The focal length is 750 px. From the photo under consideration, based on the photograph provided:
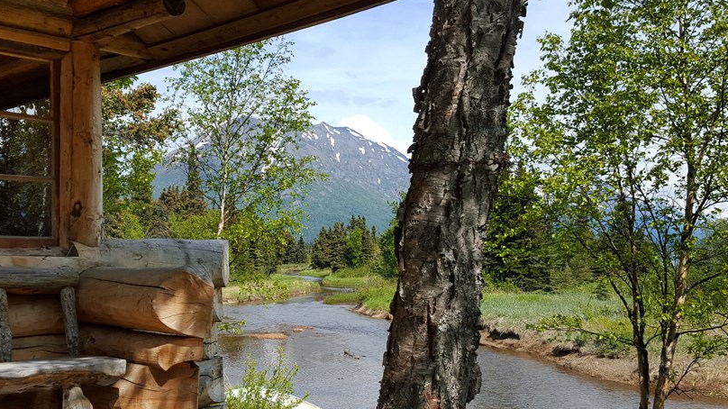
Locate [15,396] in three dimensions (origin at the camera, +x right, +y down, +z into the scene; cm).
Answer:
(-204, 113, 418)

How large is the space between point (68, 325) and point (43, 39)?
6.13 ft

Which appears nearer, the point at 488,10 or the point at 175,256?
the point at 488,10

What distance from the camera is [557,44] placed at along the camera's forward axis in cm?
1034

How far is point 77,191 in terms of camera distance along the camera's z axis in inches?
190

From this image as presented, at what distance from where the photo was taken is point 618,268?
9846 mm

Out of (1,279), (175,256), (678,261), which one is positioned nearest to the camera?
(1,279)

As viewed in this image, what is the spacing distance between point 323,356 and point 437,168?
49.1 feet

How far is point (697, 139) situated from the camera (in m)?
9.45

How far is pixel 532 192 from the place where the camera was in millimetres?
9933

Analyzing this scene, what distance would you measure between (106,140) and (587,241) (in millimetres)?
9094

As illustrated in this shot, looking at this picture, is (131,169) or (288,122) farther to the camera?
(288,122)

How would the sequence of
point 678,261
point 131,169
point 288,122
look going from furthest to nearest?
point 288,122
point 131,169
point 678,261

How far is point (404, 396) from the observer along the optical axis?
265 centimetres

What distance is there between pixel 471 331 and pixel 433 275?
249 millimetres

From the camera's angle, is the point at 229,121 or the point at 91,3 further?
the point at 229,121

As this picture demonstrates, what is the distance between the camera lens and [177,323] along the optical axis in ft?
12.8

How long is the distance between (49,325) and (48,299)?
17 centimetres

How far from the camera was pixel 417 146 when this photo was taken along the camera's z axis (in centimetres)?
274

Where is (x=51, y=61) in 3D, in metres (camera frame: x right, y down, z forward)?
(-2.08, -0.96, 4.91)

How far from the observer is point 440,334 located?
2.63 meters

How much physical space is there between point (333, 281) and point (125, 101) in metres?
29.0

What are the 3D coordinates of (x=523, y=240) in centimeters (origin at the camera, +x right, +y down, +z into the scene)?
(216, 51, 1048)
